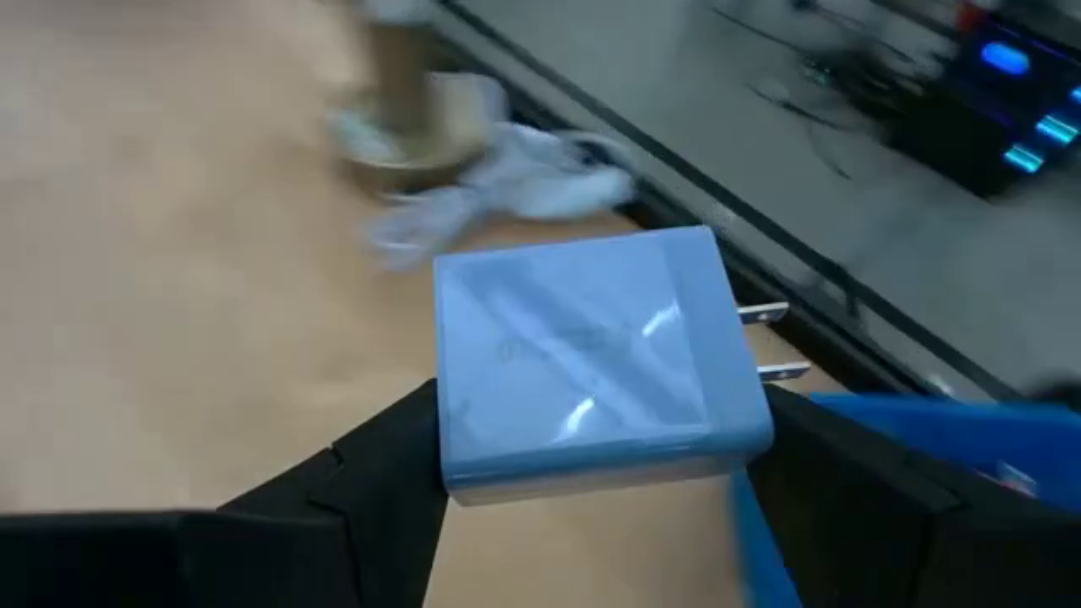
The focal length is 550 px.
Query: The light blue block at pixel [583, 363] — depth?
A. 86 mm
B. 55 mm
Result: A.
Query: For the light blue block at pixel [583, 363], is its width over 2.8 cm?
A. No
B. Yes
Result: B.
